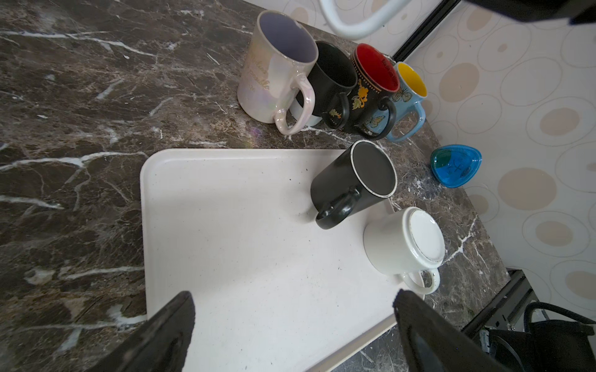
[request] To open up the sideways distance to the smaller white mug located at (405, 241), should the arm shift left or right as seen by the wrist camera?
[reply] left
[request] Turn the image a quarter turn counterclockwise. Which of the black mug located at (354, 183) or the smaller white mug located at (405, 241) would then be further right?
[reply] the smaller white mug
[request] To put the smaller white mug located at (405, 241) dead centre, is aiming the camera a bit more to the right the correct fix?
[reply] yes
